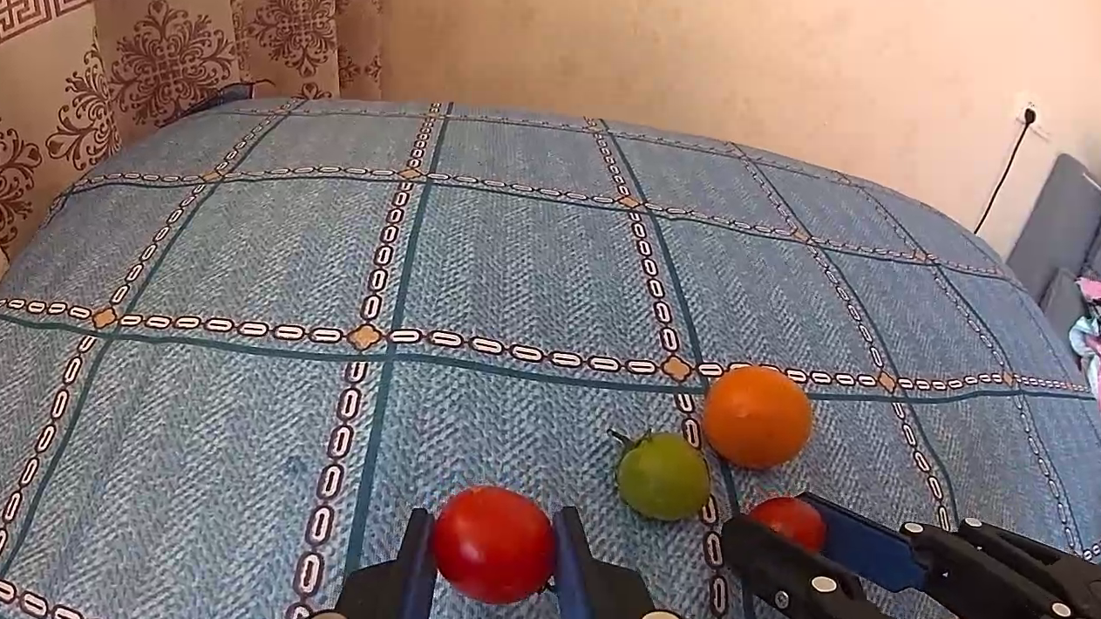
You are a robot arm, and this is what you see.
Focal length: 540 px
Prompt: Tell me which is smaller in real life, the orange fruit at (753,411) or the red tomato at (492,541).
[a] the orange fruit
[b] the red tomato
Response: [b] the red tomato

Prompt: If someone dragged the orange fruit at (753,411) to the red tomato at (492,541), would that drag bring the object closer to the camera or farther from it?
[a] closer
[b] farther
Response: [a] closer

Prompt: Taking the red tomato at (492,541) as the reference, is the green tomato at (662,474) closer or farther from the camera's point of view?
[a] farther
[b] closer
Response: [a] farther

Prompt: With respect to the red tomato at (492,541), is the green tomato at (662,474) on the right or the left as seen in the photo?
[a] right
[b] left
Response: [a] right

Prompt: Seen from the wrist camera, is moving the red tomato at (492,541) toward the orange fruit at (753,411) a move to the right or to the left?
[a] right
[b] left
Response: [a] right

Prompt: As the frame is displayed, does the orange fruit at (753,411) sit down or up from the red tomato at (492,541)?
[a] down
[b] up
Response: [b] up

